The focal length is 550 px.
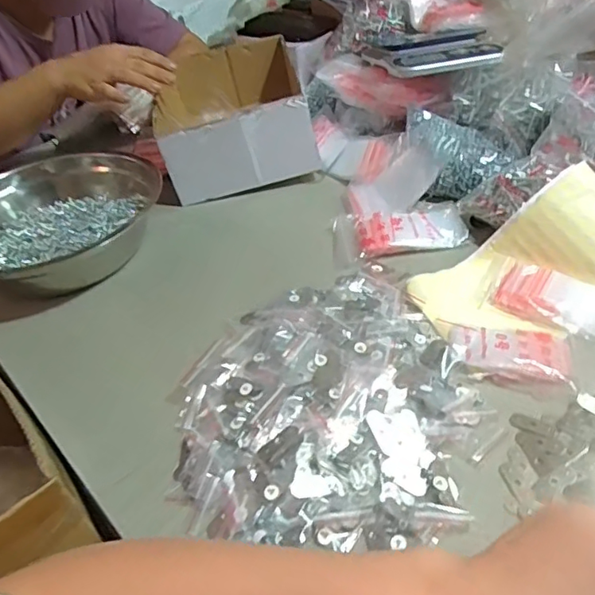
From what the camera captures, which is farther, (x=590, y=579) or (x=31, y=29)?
(x=31, y=29)

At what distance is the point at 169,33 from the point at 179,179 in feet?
1.65

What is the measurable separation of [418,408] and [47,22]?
88.5cm

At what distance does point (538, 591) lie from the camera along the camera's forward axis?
24.9 centimetres

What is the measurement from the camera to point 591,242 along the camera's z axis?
0.49 m

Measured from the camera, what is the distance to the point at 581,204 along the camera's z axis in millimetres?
503

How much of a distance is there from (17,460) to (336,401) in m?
0.38

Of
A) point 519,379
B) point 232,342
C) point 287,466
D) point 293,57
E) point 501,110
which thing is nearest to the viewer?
point 287,466

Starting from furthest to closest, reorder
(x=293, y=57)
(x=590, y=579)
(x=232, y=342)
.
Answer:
(x=293, y=57) → (x=232, y=342) → (x=590, y=579)

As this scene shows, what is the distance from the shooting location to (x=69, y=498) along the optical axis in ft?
1.29

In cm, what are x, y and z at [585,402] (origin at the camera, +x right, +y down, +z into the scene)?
(21.9, 7.9, 42.1)

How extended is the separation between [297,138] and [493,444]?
0.42 metres

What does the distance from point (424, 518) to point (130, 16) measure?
95.3 cm

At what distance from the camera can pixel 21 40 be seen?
0.90m

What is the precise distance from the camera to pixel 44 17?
2.930ft

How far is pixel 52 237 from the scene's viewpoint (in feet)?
2.08

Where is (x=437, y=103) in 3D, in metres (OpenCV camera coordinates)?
(0.173, -0.239, 0.660)

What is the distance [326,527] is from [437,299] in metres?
0.23

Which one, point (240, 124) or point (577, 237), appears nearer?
point (577, 237)

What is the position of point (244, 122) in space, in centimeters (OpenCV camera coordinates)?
(-6.2, -20.4, 63.3)

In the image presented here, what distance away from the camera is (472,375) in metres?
0.45

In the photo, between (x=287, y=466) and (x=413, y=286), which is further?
(x=413, y=286)

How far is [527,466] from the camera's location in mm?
395
